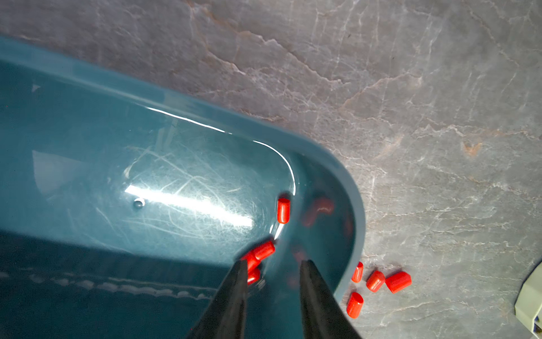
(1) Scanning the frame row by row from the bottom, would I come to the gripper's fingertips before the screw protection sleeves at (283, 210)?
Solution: yes
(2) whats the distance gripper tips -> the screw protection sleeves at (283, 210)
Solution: 0.053 meters
